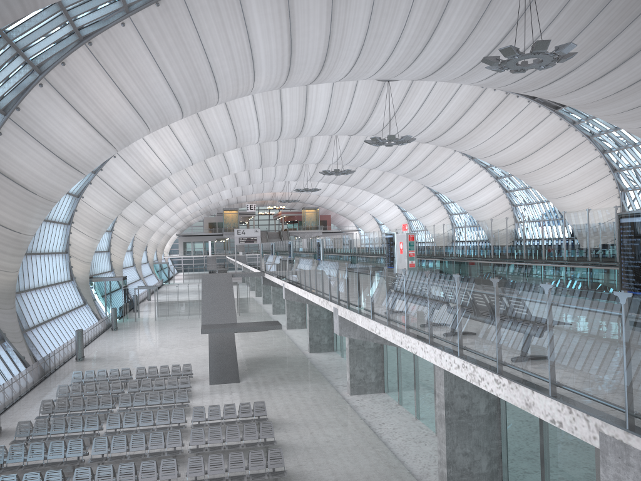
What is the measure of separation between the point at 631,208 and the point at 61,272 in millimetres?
40099

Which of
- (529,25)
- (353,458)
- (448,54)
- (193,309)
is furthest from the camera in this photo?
(193,309)

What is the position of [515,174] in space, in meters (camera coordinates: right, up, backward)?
(19.86, 6.73, -56.55)

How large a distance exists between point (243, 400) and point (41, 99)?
1559cm

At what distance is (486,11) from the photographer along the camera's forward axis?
1107 inches

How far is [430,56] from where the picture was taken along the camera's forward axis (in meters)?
31.6

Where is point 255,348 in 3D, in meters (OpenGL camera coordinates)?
(-4.13, -6.89, -35.41)

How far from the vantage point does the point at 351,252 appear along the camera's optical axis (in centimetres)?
3709

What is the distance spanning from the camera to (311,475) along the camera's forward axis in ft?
51.3

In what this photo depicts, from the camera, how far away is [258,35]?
86.9ft

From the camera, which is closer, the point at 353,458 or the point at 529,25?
the point at 353,458

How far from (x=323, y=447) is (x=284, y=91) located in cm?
3113

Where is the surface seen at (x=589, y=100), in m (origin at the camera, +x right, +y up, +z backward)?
(17.75, 9.24, -36.64)

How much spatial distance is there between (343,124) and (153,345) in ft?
81.4

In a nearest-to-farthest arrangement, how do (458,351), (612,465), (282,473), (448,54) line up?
1. (612,465)
2. (458,351)
3. (282,473)
4. (448,54)

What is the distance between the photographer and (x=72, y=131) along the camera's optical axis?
85.6 feet

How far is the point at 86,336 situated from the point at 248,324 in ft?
61.3

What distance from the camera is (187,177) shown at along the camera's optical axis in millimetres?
62890

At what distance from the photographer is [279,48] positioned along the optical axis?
2786 cm

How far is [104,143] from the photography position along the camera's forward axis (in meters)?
28.3

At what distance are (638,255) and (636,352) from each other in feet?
17.1

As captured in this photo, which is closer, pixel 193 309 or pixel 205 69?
pixel 205 69
